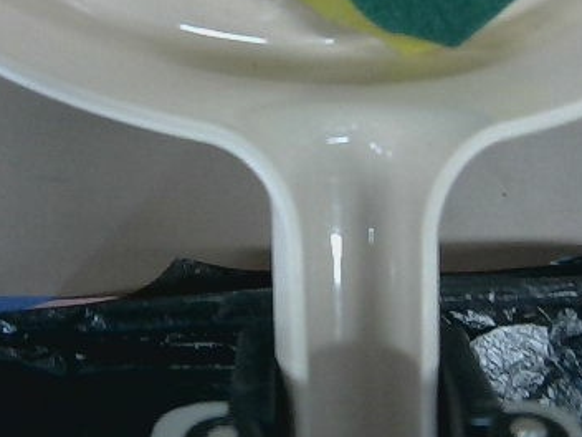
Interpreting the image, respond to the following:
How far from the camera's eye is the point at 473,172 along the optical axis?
1.205 ft

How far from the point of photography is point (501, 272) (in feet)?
1.201

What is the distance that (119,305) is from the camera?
0.262m

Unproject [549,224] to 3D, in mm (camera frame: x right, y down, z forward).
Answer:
(125, 3, 371)

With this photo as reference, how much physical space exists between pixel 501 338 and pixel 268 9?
8.53 inches

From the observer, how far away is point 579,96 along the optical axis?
0.143 m

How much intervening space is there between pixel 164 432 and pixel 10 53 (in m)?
0.070

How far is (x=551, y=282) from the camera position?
0.316m

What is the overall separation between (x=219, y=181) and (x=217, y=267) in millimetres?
40

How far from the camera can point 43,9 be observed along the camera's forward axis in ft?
0.554

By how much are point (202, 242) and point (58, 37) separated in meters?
0.205

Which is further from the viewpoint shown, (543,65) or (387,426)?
(543,65)

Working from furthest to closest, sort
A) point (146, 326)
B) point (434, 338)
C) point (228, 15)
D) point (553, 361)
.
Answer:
point (553, 361) → point (146, 326) → point (228, 15) → point (434, 338)

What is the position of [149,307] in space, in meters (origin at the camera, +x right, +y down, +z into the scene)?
(-0.048, 0.030, 0.263)

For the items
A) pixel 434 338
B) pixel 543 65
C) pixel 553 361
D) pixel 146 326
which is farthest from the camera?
pixel 553 361

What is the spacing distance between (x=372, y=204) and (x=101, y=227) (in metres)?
0.239

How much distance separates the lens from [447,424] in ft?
0.423

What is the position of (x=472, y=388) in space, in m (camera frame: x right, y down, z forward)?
(0.029, 0.027, 0.124)

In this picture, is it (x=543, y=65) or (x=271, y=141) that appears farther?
(x=543, y=65)

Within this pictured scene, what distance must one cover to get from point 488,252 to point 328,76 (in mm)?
215

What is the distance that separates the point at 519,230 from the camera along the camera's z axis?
370 millimetres

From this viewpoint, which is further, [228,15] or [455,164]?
[228,15]

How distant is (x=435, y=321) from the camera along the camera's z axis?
137mm
